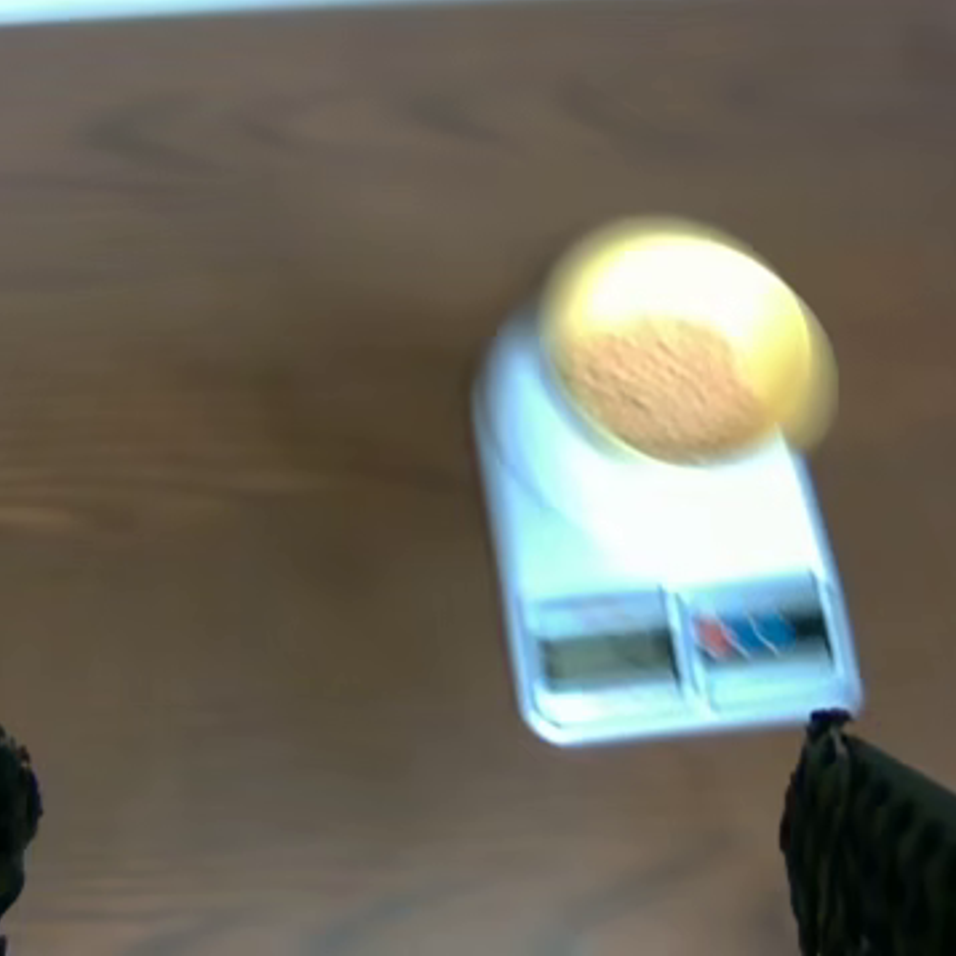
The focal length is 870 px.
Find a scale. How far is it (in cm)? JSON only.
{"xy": [668, 580], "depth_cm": 40.5}
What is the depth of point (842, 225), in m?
0.520
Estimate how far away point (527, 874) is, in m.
0.374
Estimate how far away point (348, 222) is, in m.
0.504
